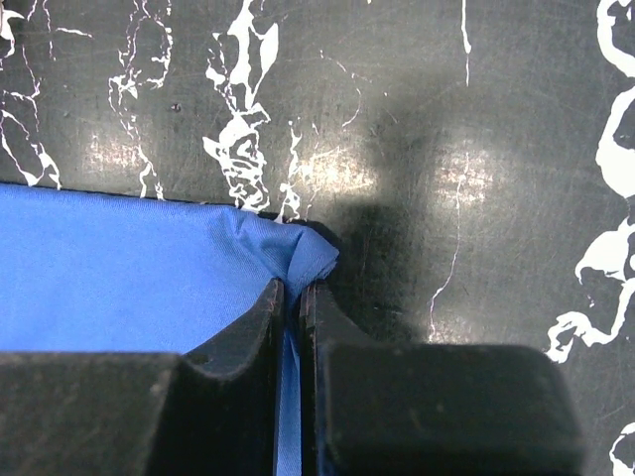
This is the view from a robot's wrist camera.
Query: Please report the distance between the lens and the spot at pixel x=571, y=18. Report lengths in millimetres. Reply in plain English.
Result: Roughly 121 mm from the viewpoint.
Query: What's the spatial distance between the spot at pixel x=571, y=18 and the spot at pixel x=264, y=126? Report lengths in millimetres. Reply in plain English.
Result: The distance is about 106 mm.
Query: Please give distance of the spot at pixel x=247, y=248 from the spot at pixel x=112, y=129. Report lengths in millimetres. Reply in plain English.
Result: The distance is about 74 mm.
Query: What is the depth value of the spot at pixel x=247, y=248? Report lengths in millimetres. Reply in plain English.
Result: Depth: 156 mm.
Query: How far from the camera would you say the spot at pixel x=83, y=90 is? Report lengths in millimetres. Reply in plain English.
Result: Looks like 157 mm.
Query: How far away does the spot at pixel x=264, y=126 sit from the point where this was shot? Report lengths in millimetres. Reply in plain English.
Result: Approximately 146 mm.
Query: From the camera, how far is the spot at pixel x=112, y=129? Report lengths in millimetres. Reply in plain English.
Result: I'd say 158 mm.
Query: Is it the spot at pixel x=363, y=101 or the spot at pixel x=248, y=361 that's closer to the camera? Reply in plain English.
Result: The spot at pixel x=248, y=361 is in front.
